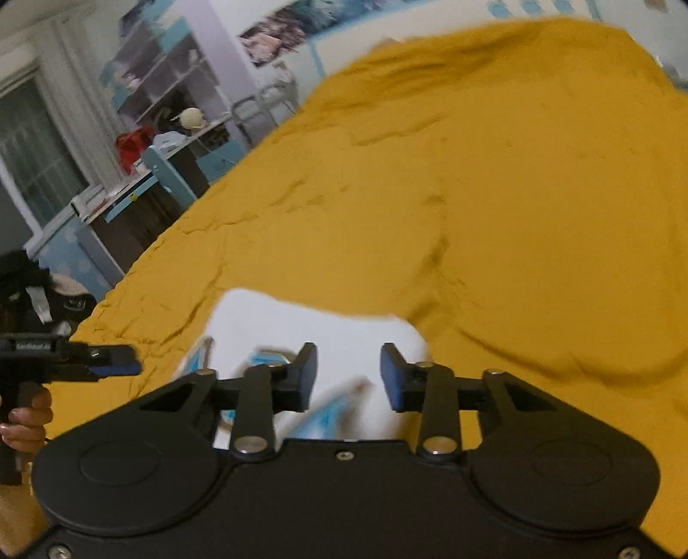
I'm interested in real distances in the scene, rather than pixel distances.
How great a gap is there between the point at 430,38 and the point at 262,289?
1247 millimetres

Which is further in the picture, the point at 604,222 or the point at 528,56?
the point at 528,56

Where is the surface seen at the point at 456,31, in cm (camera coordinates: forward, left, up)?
(92.5, -44.5, 99.6)

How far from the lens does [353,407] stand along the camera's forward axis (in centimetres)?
19.6

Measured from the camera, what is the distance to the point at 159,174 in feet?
3.447

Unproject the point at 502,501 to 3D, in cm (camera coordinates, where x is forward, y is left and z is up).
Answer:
(4.2, -2.9, -4.1)

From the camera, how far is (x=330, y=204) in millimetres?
503

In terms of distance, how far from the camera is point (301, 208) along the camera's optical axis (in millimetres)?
539

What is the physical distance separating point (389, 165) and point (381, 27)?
1.199 m

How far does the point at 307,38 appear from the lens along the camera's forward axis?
1331 millimetres

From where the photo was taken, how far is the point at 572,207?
0.862 ft

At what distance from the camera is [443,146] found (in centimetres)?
52.7

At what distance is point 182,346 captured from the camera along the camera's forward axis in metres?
0.370

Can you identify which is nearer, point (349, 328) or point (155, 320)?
point (349, 328)

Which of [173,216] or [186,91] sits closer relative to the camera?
[186,91]

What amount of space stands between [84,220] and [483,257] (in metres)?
2.208

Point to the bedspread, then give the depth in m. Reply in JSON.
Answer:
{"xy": [516, 193], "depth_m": 0.325}

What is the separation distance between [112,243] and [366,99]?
5.832 feet
